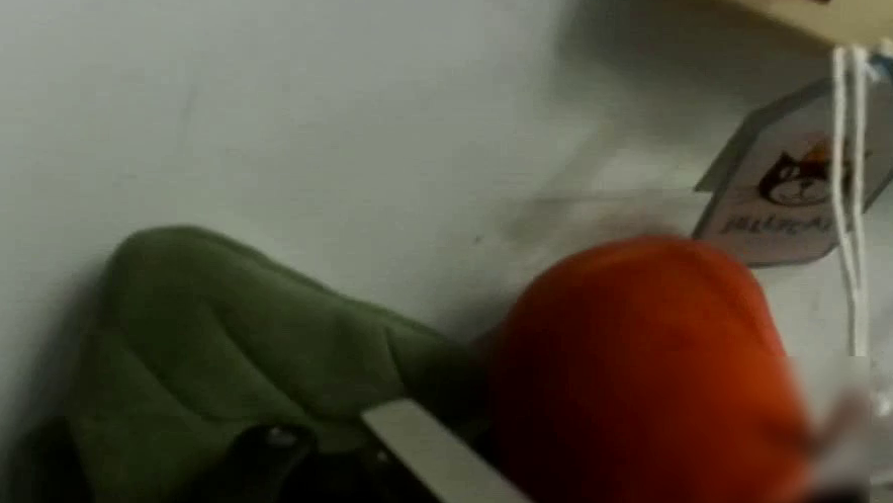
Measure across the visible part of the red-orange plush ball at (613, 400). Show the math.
Physical span: about 5.1 cm
Edge pixels: (493, 400), (800, 400)
Span in the image = 800 - 493 = 307 px
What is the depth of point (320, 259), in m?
0.150
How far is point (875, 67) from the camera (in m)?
0.129
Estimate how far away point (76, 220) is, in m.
0.143
